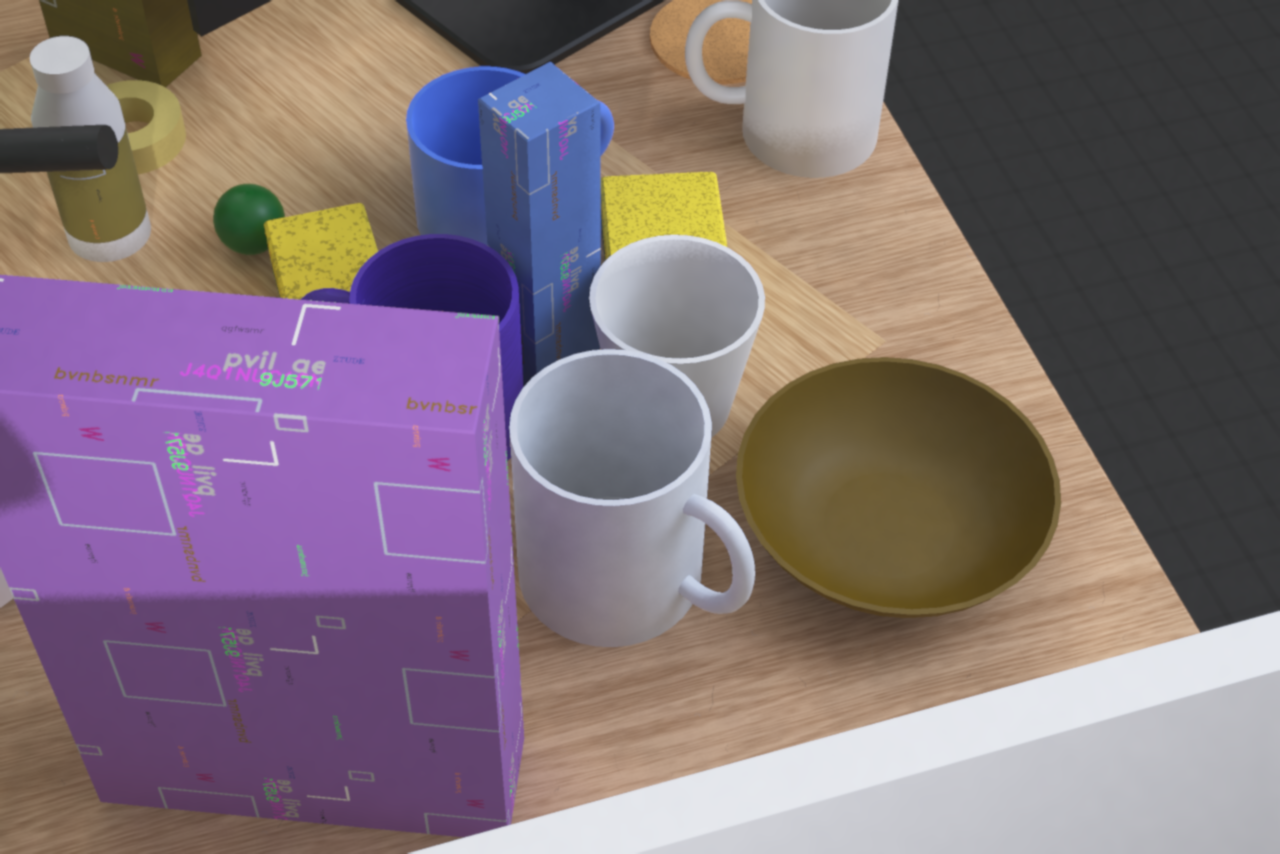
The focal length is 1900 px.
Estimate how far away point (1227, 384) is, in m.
2.134
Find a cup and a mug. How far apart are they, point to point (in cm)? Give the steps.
Cup: at (682, 311), depth ~ 99.9 cm
Mug: at (617, 454), depth ~ 93.5 cm
Difference in the image plane ~ 8.2 cm
Depth difference = 99.9 - 93.5 = 6.4 cm
Straight-line distance = sqrt(difference in the image plane**2 + depth difference**2) = sqrt(8.2**2 + 6.4**2) = 10.4 cm
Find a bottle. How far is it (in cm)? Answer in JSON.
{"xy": [89, 197], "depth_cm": 102.7}
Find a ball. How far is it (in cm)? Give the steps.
Location: (246, 217)
Edge pixels: (230, 249), (262, 186)
Size in pixels = sqrt((262 - 230)**2 + (249 - 186)**2) = 71 px
Physical size ~ 3.9 cm
Depth = focal length * physical size / size in pixels = 1900 * 3.9 / 71 = 104.4 cm
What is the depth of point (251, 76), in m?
1.167
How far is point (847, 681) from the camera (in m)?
0.900
